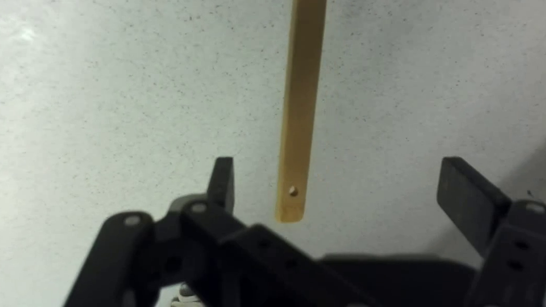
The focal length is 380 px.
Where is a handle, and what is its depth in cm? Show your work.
Position in the image: (304, 84)
Edge pixels: (286, 75), (318, 78)
Size in the image = √((318 − 286)² + (78 − 75)²) = 32 px
Real size ≈ 1.4 cm
Depth = focal length × real size / size in the image = 380 × 1.4 / 32 = 16.6 cm
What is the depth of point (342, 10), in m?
0.302
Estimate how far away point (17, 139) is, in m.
0.334
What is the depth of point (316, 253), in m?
0.542
